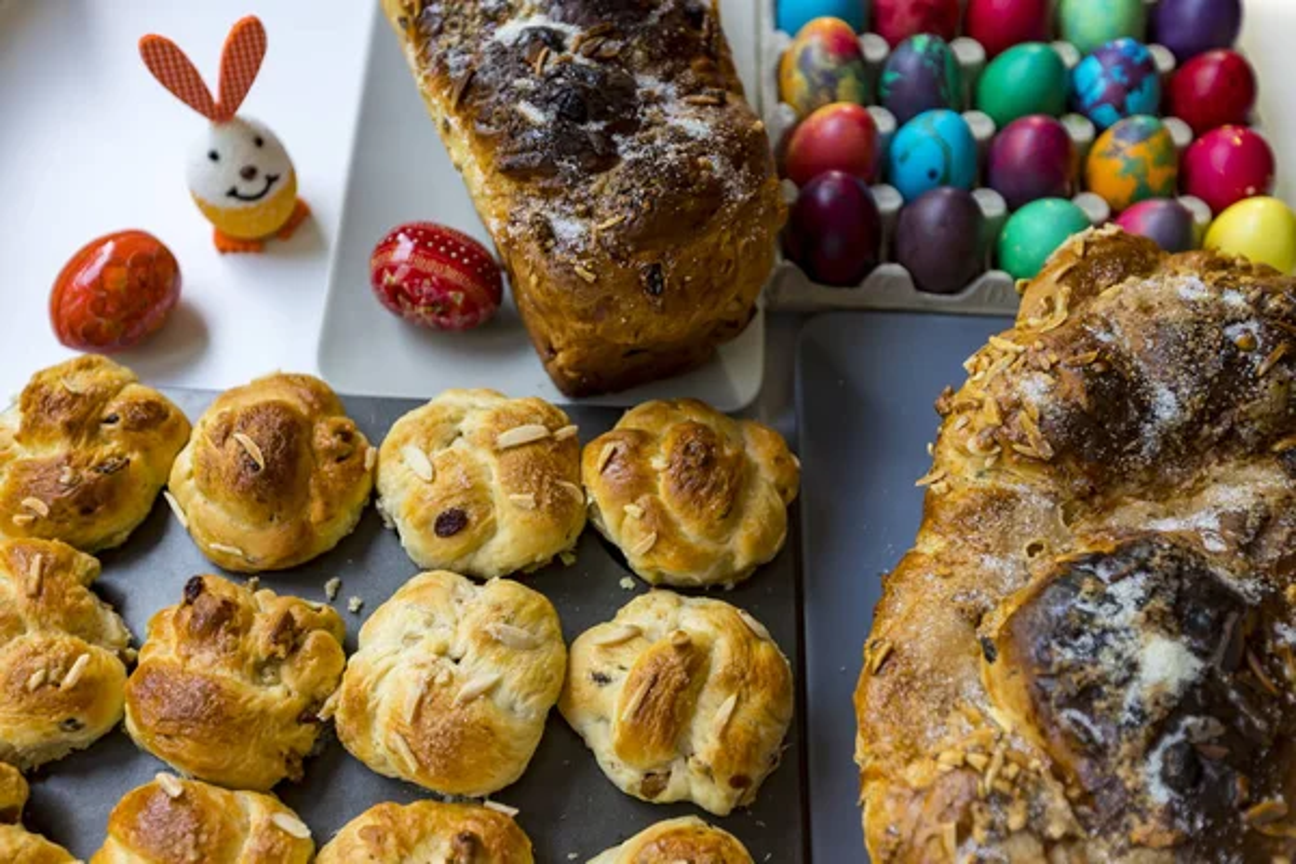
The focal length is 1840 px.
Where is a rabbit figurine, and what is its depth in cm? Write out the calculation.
Position in the image: (232, 143)
Opposite edges: (169, 39), (260, 249)
Size in the image = √((260 - 169)² + (249 - 39)²) = 229 px
True size ≈ 10.0 cm
Distance = focal length × true size / size in the image = 1840 × 10.0 / 229 = 80.3 cm
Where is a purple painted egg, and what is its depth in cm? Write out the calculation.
Position in the image: (834, 230)
Opposite edges: (832, 171), (839, 286)
Size in the image = √((839 - 832)² + (286 - 171)²) = 115 px
True size ≈ 5.0 cm
Distance = focal length × true size / size in the image = 1840 × 5.0 / 115 = 80.0 cm
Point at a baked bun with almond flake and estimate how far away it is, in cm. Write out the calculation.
Position in the image: (681, 700)
Opposite edges: (573, 644), (780, 752)
Size in the image = √((780 - 573)² + (752 - 644)²) = 233 px
True size ≈ 8.8 cm
Distance = focal length × true size / size in the image = 1840 × 8.8 / 233 = 69.5 cm
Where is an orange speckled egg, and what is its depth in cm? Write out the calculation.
Position in the image: (1132, 163)
Opposite edges: (1091, 191), (1169, 137)
Size in the image = √((1169 - 1091)² + (191 - 137)²) = 95 px
True size ≈ 4.3 cm
Distance = focal length × true size / size in the image = 1840 × 4.3 / 95 = 83.3 cm
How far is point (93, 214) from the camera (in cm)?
85.8
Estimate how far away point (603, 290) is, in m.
0.721
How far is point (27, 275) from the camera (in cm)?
83.8
